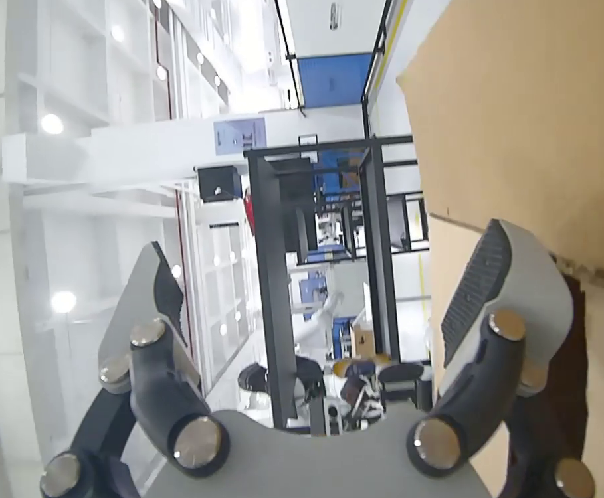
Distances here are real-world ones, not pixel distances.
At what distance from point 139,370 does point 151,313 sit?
1.9 cm

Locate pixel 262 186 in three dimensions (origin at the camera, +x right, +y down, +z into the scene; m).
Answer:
(-0.113, -0.158, 0.879)

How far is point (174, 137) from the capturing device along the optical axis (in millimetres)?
4198

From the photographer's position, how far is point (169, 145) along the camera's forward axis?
4217mm

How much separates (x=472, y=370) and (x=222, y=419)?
0.05 metres

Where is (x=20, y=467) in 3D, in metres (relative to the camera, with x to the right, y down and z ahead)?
(-3.019, 2.344, 3.730)

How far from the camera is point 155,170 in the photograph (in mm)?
4269

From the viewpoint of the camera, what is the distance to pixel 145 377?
0.258 ft

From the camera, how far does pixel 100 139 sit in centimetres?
421.4

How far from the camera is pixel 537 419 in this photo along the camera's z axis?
2.98 inches

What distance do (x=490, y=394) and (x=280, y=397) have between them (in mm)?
852

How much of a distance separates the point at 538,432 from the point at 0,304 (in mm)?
4888

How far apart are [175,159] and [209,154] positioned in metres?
0.46

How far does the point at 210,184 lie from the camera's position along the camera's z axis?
425.4cm

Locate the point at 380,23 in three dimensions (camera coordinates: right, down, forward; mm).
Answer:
(743, -2181, 2844)

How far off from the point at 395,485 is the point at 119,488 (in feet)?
0.19

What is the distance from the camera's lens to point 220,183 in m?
4.24

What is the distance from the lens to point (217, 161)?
419.1 cm
